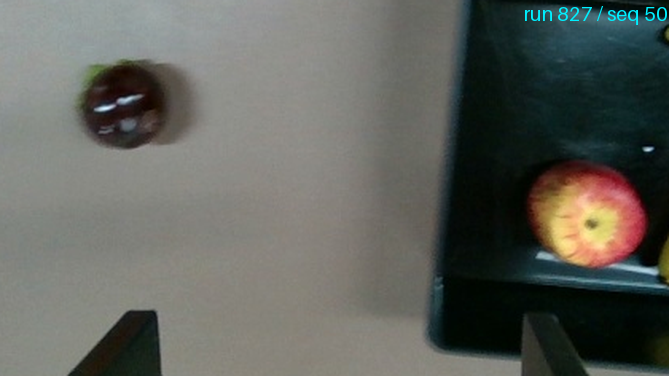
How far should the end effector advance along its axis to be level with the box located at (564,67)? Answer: 0.298 m
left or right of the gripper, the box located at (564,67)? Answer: Right
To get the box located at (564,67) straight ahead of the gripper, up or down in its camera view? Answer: Up
